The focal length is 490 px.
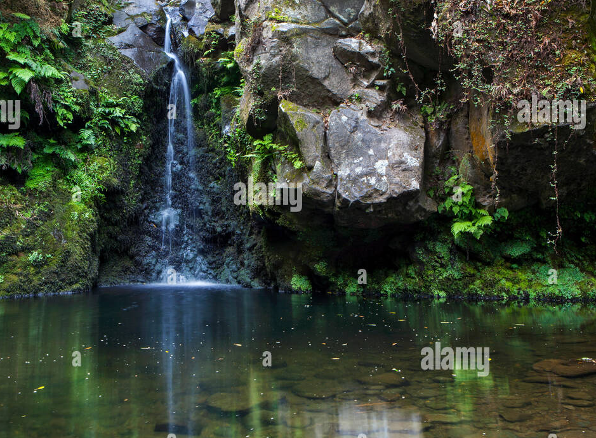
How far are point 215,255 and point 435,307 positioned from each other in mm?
7575

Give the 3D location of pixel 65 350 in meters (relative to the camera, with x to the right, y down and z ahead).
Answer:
(-2.84, 1.61, 5.78)

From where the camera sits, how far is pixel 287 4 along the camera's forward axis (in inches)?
445

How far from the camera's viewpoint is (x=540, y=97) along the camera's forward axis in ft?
27.2

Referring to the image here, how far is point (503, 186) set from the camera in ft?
32.0

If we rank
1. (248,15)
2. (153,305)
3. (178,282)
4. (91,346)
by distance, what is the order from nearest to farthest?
1. (91,346)
2. (153,305)
3. (248,15)
4. (178,282)

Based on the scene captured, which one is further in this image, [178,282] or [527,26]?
[178,282]

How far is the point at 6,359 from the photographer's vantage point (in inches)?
210

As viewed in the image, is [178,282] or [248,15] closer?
[248,15]

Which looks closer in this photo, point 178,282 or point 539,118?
point 539,118

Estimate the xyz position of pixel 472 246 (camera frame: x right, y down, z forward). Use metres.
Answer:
(3.71, 0.59, 10.67)

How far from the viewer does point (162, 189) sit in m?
15.2

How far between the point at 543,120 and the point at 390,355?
524 centimetres

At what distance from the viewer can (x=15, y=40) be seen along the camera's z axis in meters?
11.6

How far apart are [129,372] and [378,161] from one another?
22.0ft

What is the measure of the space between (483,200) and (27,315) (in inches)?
350

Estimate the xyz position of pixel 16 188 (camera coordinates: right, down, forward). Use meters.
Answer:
(-7.03, -0.76, 11.79)

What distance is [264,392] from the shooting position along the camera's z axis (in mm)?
4254

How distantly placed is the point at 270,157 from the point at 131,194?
204 inches

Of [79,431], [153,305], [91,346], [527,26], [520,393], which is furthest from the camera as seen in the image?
[153,305]

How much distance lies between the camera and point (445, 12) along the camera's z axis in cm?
877

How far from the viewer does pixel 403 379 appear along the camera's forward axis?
4609 millimetres

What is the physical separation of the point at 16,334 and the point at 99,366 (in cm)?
245
